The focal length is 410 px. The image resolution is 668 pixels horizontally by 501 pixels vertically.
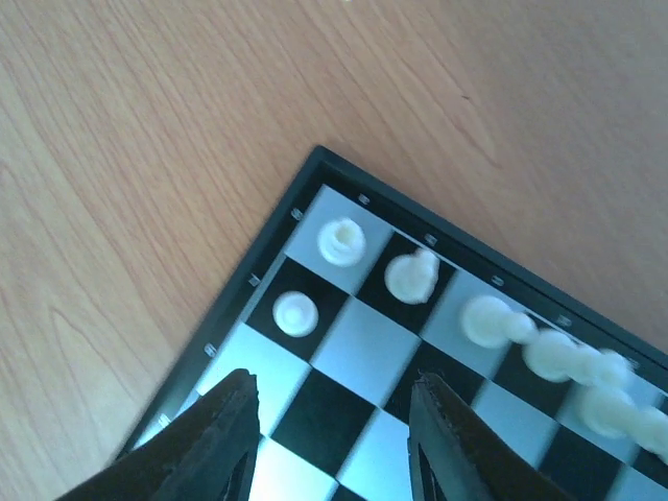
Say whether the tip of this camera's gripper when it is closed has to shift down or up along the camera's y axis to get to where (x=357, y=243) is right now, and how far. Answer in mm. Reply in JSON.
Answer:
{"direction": "up", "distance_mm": 36}

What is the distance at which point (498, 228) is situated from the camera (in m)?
0.18

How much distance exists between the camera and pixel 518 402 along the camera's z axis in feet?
0.53

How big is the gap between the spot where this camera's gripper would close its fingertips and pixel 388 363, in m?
0.07

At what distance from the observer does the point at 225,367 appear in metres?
0.16

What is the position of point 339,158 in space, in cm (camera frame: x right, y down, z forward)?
(0.2, -3.8, 17.0)

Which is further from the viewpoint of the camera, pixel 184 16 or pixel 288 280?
pixel 184 16

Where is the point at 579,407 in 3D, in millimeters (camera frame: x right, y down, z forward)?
(97, 62, 159)

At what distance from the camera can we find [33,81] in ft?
0.61

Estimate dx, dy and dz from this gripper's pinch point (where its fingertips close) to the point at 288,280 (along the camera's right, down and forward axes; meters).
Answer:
(-0.019, -0.022, 0.067)

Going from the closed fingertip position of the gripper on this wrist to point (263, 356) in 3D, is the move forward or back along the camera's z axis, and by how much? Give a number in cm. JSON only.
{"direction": "forward", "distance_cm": 6.4}

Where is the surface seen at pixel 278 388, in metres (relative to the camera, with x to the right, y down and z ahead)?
(-0.022, 0.054, 0.158)

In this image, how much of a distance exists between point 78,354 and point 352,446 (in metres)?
0.12

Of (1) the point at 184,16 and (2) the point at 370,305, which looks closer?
(2) the point at 370,305

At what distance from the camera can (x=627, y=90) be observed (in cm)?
19.5

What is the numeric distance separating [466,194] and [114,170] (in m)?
0.16

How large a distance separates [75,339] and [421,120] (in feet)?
0.59

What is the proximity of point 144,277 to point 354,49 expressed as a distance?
14.2 centimetres

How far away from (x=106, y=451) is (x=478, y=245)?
0.18m

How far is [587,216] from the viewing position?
18.7cm

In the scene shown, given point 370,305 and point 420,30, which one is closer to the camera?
point 370,305

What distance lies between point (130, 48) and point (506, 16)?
0.590ft

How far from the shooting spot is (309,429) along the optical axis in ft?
0.51

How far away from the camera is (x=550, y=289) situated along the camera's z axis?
0.544 feet

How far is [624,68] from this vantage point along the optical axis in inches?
7.71
